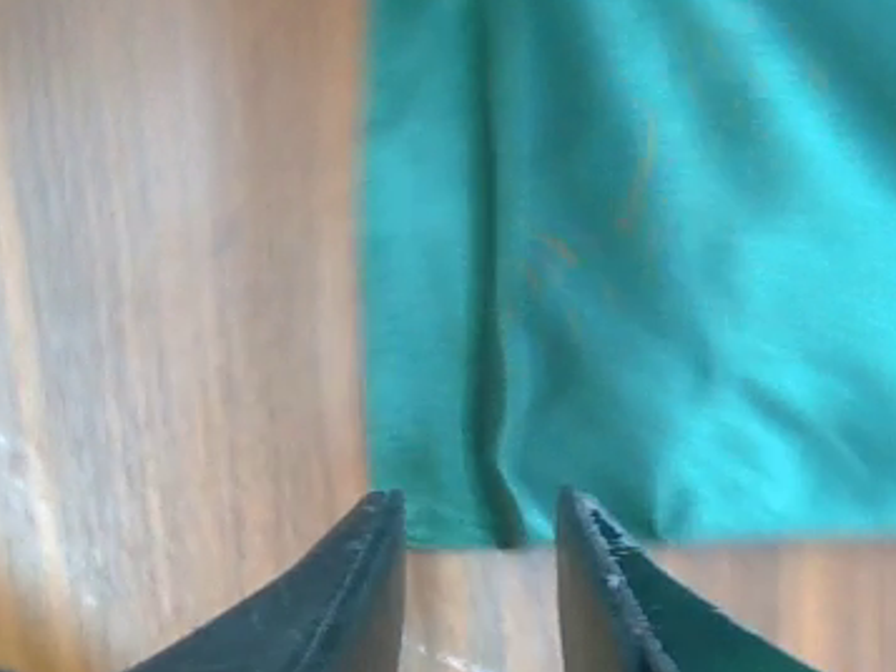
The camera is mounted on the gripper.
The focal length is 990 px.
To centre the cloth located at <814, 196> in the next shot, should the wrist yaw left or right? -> right
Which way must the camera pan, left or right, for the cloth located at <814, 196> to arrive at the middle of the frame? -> right
